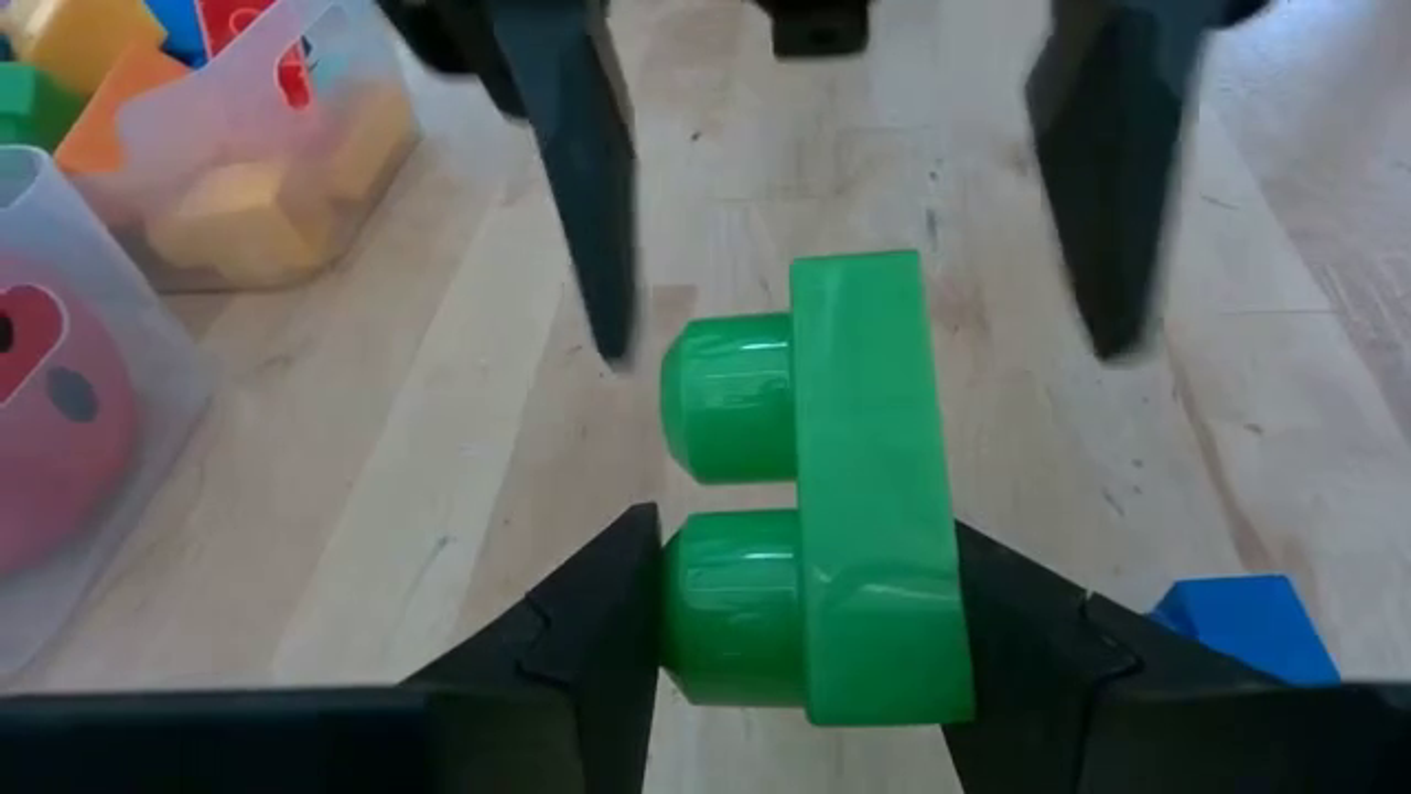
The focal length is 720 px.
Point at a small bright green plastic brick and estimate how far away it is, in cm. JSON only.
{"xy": [816, 609], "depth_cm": 8.4}
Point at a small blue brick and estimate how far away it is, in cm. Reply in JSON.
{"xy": [1237, 614], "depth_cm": 12.4}
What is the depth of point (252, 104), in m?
0.239
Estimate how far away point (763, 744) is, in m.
0.157
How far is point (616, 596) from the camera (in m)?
0.074
